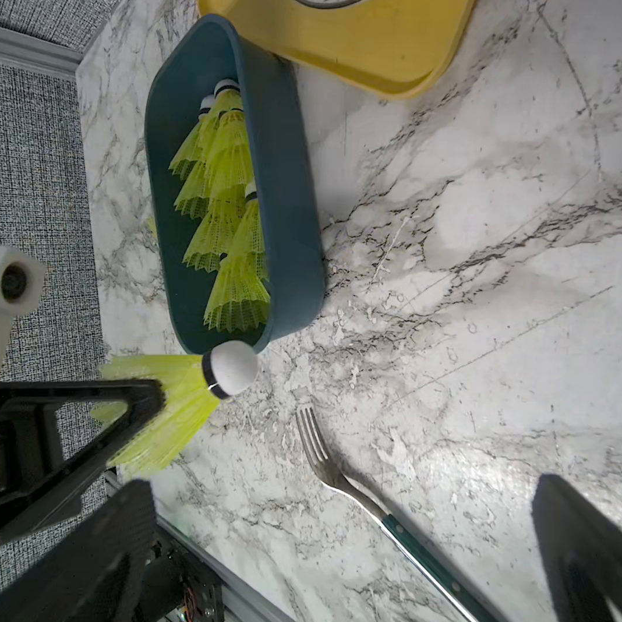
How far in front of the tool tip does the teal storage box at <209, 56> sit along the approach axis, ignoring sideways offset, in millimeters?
Around 317 mm.

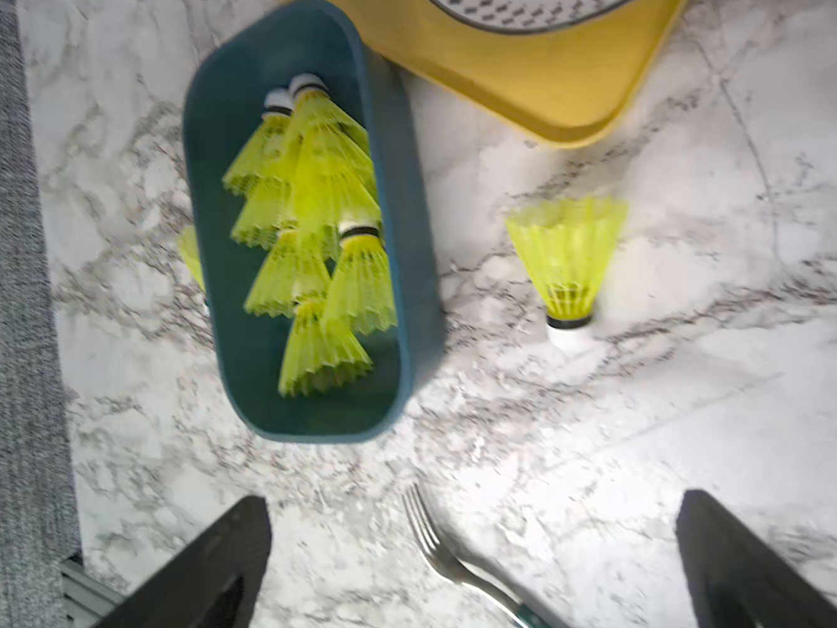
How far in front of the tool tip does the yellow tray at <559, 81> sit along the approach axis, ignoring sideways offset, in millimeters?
Around 204 mm.

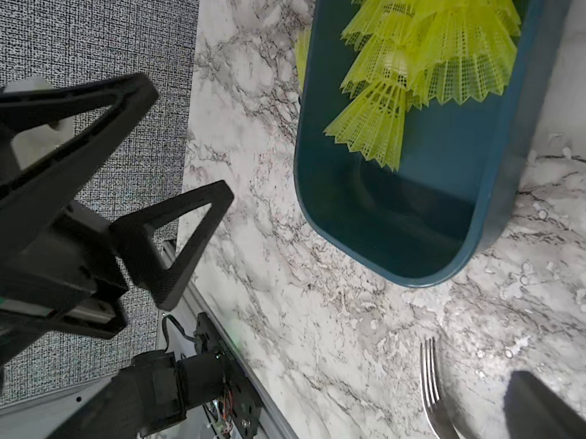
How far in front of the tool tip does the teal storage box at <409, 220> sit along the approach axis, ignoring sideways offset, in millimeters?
Around 195 mm.

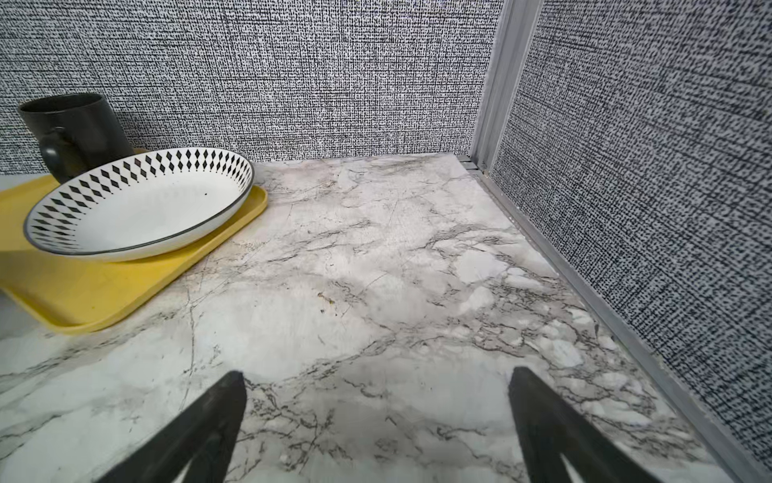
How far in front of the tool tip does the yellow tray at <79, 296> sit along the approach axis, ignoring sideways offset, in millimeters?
Around 126 mm.

